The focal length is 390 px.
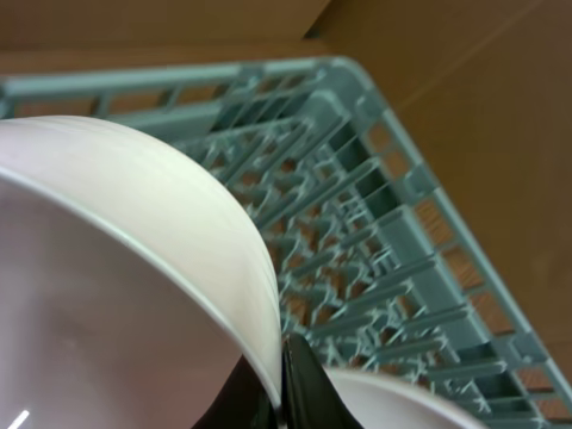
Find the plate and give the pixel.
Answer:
[79,262]

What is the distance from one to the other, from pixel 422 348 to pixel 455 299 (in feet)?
0.203

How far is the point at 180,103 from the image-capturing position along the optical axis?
302mm

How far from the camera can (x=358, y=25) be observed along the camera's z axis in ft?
1.759

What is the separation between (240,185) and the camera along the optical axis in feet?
1.174

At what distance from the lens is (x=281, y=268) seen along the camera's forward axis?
1.126 ft

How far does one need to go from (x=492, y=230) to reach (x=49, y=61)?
0.534 m

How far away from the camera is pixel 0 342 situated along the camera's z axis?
0.116 meters

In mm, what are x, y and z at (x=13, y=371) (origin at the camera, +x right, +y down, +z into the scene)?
(-85, 49, 118)

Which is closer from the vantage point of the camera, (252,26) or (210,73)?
(210,73)

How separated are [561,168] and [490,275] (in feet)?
0.576

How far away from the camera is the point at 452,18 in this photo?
458 mm

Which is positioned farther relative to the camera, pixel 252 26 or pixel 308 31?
pixel 308 31

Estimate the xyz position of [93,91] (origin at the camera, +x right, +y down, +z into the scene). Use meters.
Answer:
(-0.116, -0.074, 0.229)

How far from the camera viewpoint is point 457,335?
0.405 meters

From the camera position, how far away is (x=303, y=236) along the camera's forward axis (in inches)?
14.68

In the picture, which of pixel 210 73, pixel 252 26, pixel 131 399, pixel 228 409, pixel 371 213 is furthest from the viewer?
pixel 252 26

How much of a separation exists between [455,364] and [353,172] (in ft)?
0.747
